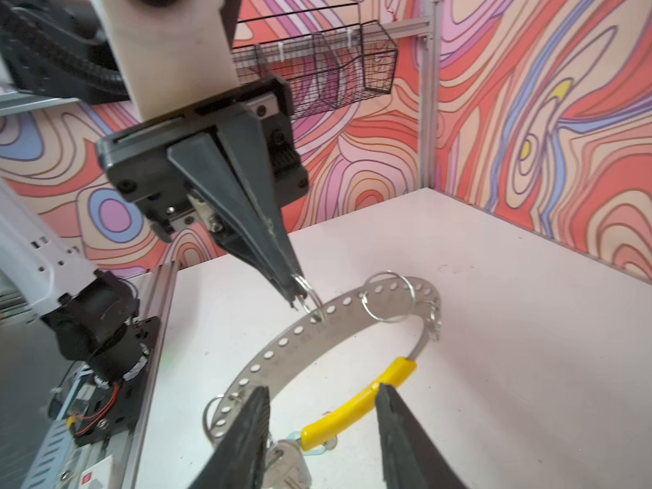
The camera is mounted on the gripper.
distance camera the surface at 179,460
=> 11.9 inches
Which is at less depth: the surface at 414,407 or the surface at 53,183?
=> the surface at 414,407
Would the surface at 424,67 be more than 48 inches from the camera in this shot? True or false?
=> false
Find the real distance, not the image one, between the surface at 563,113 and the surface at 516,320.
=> 14.2 inches
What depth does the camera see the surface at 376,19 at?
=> 24.8 inches
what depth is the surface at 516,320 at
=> 15.3 inches
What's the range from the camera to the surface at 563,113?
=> 19.2 inches
